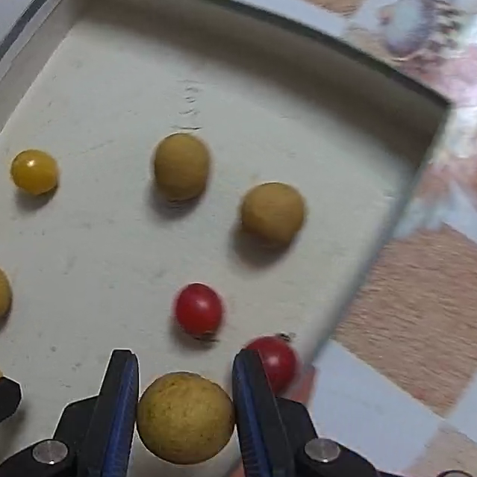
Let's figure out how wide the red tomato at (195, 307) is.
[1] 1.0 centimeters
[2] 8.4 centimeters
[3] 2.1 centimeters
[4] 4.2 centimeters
3
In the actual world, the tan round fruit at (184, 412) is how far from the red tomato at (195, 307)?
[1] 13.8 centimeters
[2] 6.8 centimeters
2
